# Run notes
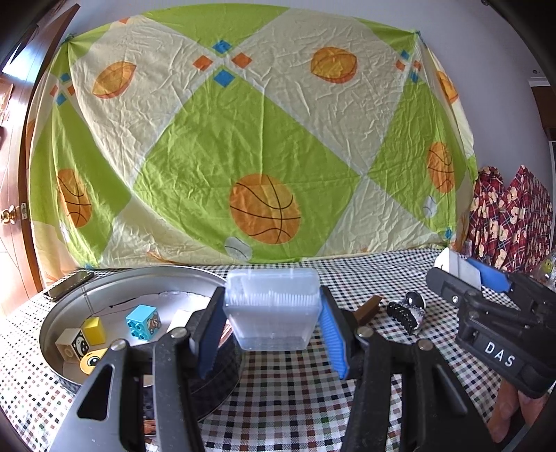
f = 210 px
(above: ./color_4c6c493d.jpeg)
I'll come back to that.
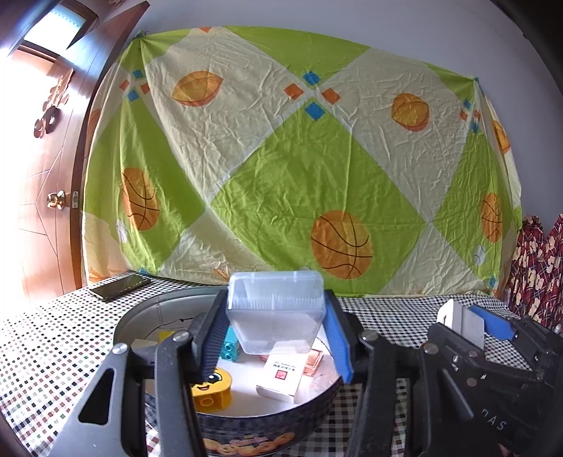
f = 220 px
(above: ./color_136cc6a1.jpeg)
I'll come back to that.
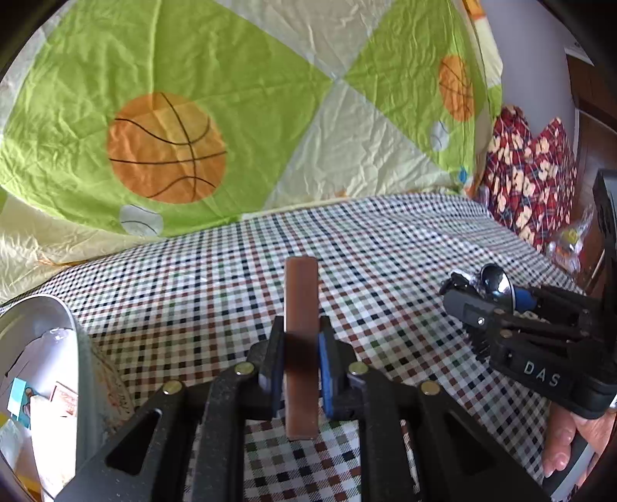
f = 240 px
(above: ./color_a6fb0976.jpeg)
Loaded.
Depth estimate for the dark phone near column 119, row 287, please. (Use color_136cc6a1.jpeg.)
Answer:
approximately 0.392m
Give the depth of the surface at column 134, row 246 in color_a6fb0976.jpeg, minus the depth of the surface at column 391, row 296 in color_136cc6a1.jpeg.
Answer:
-0.205m
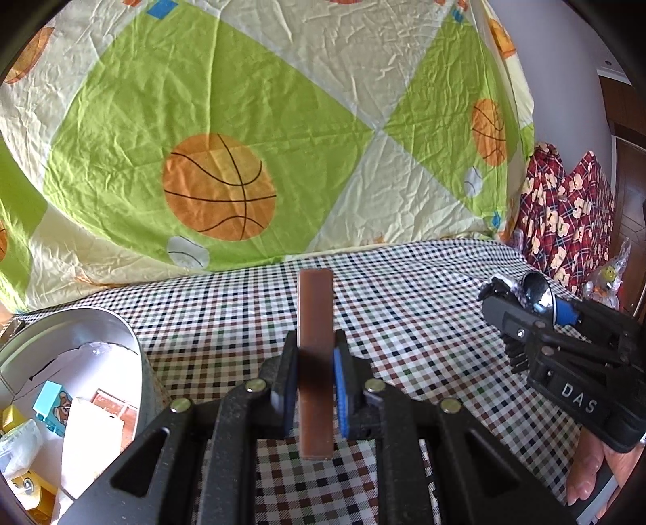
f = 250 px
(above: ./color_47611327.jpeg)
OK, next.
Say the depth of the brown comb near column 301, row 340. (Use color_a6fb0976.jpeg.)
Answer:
approximately 0.104m
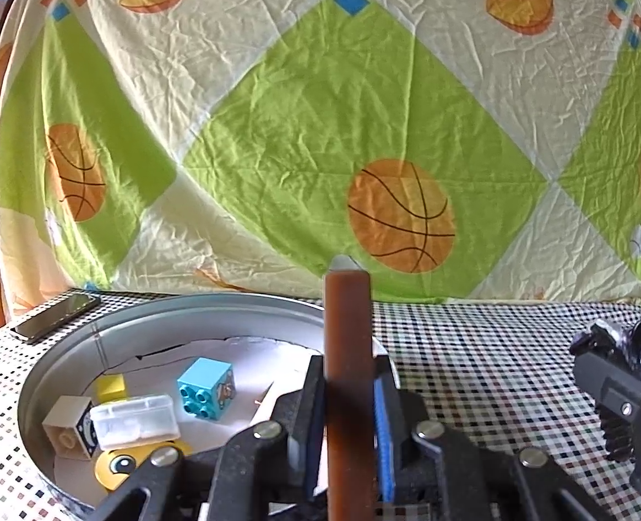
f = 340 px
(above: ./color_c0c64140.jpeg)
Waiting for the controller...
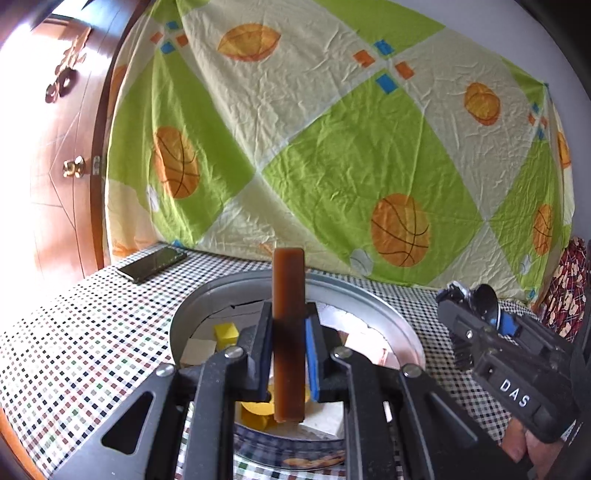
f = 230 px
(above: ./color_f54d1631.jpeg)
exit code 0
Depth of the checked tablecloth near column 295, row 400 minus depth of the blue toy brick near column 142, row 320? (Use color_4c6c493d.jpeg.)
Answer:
approximately -0.061m
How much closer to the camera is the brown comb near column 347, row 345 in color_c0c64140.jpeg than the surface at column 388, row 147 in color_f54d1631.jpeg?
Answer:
0.272m
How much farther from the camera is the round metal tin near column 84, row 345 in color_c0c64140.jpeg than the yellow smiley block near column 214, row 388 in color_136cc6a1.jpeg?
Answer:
0.084m
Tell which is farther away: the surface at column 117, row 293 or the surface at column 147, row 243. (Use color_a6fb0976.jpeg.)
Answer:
the surface at column 147, row 243
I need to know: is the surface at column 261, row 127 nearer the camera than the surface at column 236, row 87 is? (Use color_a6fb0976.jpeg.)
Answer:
no
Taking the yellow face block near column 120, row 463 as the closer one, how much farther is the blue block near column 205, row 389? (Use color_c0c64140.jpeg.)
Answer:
approximately 0.087m
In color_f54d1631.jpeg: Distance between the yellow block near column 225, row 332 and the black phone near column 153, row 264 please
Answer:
approximately 0.272m
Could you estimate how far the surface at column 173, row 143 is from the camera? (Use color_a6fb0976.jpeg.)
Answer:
approximately 0.229m
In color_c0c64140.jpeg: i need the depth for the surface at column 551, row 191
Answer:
approximately 0.423m
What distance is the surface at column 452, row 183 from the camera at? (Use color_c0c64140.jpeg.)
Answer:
approximately 0.428m
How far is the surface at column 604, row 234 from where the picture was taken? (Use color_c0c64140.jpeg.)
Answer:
approximately 0.431m
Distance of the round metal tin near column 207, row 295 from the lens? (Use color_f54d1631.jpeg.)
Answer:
approximately 0.274m
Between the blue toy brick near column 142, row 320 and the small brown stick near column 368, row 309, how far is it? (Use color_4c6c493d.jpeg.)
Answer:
approximately 0.302m
